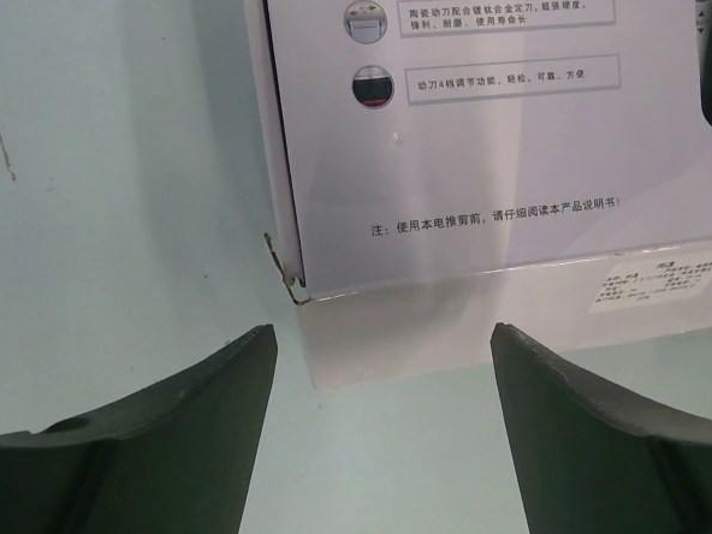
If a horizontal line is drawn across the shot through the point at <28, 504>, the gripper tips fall above it.
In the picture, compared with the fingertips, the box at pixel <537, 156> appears higher.
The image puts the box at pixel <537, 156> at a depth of 13.9 cm.
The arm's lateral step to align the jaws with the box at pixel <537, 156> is 4.6 cm right.
